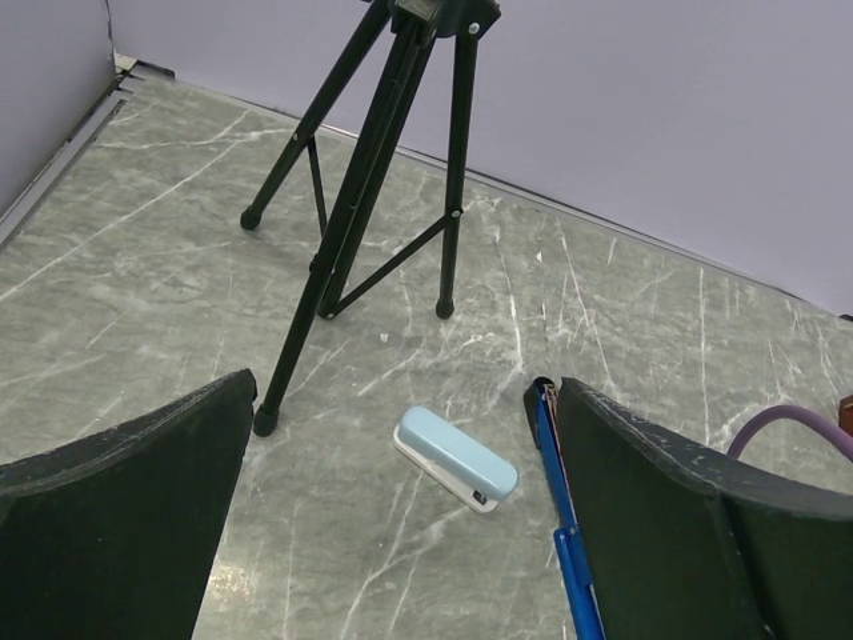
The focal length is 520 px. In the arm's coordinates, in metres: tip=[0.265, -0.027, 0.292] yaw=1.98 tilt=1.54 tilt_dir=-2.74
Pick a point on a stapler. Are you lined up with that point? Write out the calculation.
Stapler: pixel (477, 476)
Where the gripper would land, going straight down: (274, 579)
Gap right in the image ≈ 0.135 m
Gap up in the image ≈ 0.077 m
Image right, in the arm's axes = (cos(yaw), sin(yaw)) = (cos(1.98), sin(1.98)) = (-0.398, 0.917)
Image up, in the arm's axes = (-sin(yaw), cos(yaw)) = (-0.917, -0.398)
Move = gap right × image right + gap up × image up = 0.135 × (-0.398, 0.917) + 0.077 × (-0.917, -0.398) = (-0.124, 0.093) m
Goal = tip + move = (0.265, -0.027) + (-0.124, 0.093) = (0.141, 0.066) m
Distance to move = √((-0.124)² + 0.093²) = 0.155 m
Lined up (within 0.02 m)? 0.155 ≥ 0.02, so no
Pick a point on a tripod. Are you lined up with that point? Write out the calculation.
Tripod: pixel (368, 163)
Where the gripper would land, going straight down: (274, 579)
Gap right in the image ≈ -0.010 m (measured parallel to the ground, though from here the point appears right of the landing spot)
Gap up in the image ≈ 0.171 m
Image right, in the arm's axes = (cos(yaw), sin(yaw)) = (cos(1.98), sin(1.98)) = (-0.398, 0.917)
Image up, in the arm's axes = (-sin(yaw), cos(yaw)) = (-0.917, -0.398)
Move = gap right × image right + gap up × image up = -0.010 × (-0.398, 0.917) + 0.171 × (-0.917, -0.398) = (-0.153, -0.077) m
Goal = tip + move = (0.265, -0.027) + (-0.153, -0.077) = (0.112, -0.104) m
Distance to move = √((-0.153)² + (-0.077)²) = 0.171 m
Lined up (within 0.02 m)? 0.171 ≥ 0.02, so no
